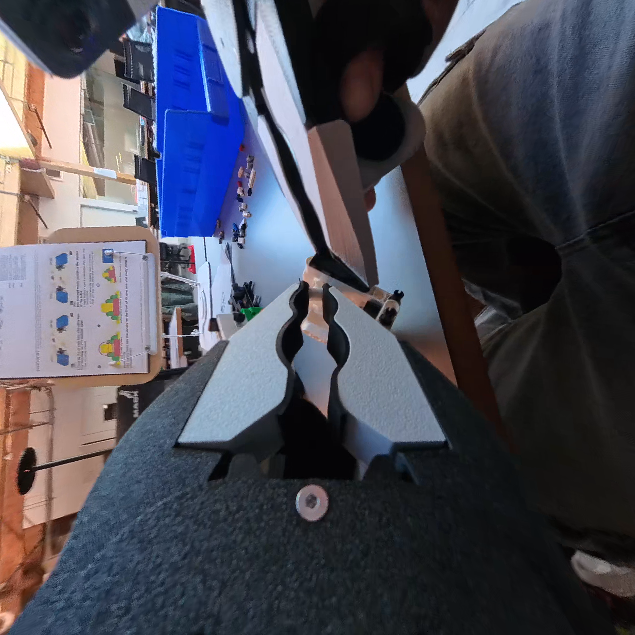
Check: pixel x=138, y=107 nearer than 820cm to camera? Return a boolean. true
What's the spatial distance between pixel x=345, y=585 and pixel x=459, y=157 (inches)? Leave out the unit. 14.5
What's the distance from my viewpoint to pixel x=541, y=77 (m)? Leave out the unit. 0.212
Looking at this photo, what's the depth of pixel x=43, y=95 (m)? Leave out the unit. 4.940
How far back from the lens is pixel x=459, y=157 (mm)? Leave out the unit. 295
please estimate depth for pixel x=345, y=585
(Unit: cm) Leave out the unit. 4.0
